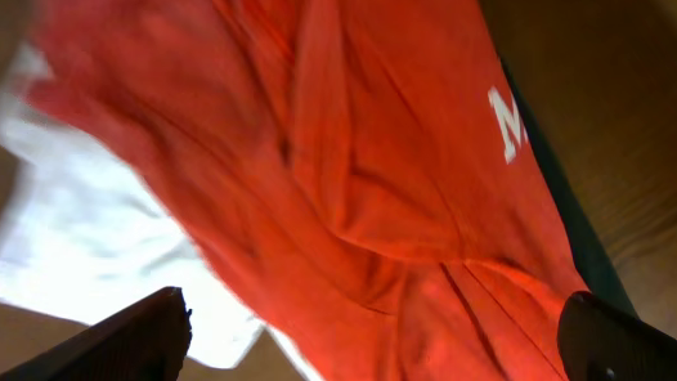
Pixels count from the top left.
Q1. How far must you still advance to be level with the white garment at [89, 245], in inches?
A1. 5.2in.

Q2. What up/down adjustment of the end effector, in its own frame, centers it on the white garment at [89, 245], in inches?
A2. 3.1in down.

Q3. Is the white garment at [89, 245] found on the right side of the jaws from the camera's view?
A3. No.

